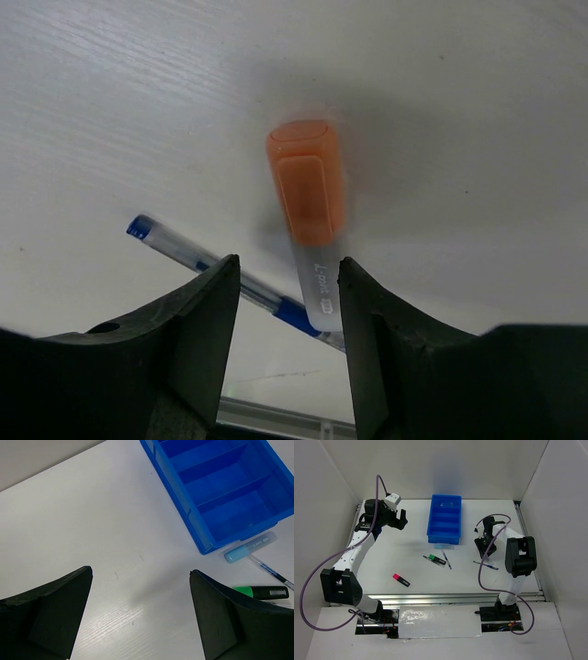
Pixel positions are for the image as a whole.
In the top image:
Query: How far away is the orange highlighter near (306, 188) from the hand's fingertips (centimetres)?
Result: My estimate: 4.1 centimetres.
